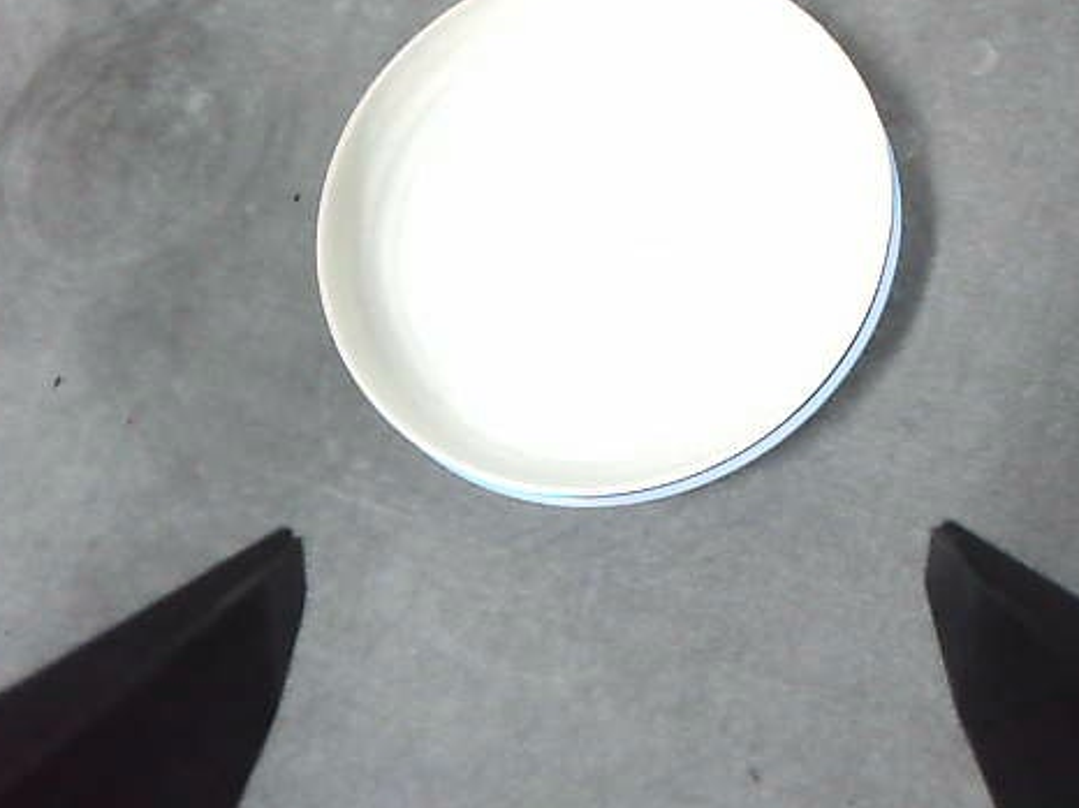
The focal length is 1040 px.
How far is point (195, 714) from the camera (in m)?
0.096
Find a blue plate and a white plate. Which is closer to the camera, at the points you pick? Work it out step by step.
Blue plate: at (887, 255), depth ≈ 33.6 cm
White plate: at (603, 221), depth ≈ 39.0 cm
Comparison: 33.6 < 39.0
Closer to the camera: blue plate
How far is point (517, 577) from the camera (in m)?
0.353
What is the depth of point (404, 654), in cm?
35.2
